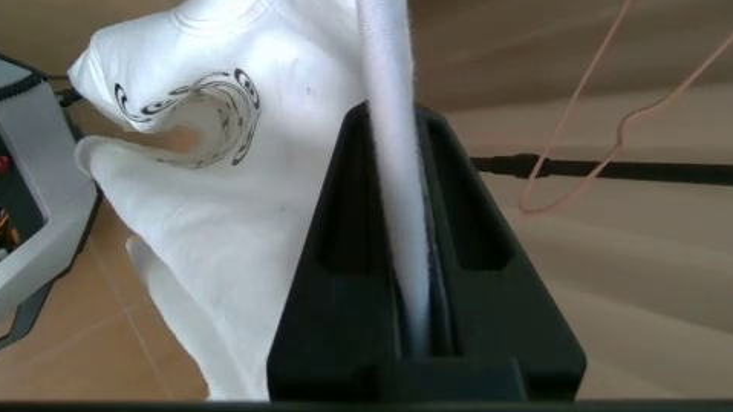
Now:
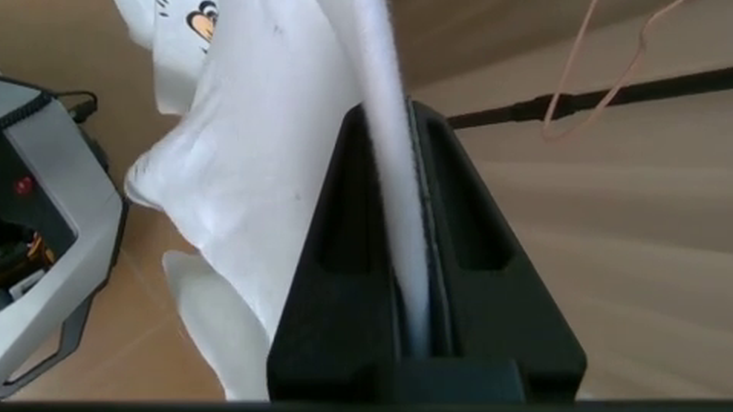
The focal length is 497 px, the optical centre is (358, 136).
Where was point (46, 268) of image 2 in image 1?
[10, 249]
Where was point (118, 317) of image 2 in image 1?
[73, 305]
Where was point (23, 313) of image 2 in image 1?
out of view
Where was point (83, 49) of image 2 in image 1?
[78, 32]
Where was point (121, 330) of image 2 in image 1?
[74, 317]
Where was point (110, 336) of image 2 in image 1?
[62, 322]
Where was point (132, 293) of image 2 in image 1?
[91, 282]
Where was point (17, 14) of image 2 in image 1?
out of view
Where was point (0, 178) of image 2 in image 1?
out of view
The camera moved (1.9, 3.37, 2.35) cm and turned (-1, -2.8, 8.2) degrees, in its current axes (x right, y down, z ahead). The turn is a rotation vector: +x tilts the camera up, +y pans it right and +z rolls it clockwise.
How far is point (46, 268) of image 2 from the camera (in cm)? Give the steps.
Same point in image 1: (10, 249)
Lens distortion: too large to triangulate
Estimated depth ~ 95.4 cm
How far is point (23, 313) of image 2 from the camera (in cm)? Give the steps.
Same point in image 1: out of view, so can't triangulate
Estimated depth ~ 90.3 cm
